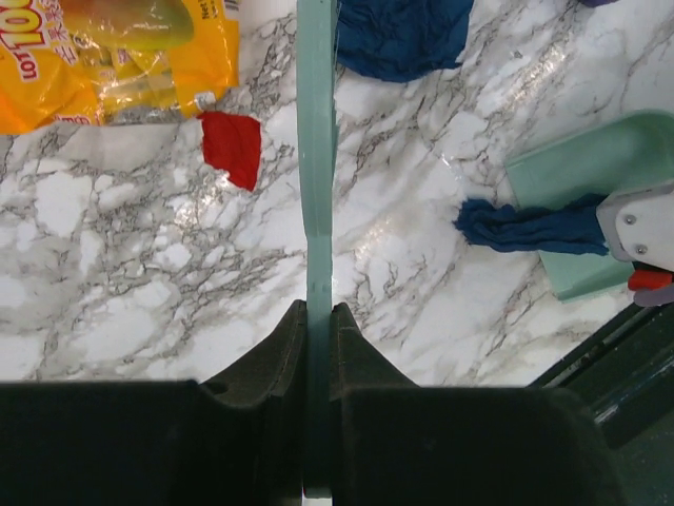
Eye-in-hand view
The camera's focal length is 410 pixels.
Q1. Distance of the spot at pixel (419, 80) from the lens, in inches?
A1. Depth: 13.0 inches.

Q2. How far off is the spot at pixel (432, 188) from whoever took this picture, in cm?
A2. Maybe 36.1 centimetres.

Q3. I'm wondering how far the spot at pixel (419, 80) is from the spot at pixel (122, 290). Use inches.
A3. About 12.2 inches.

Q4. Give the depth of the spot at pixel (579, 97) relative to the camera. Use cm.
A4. 34.6 centimetres from the camera.

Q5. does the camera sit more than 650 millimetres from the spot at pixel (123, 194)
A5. no

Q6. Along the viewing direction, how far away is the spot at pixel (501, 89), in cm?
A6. 33.8 centimetres or so.

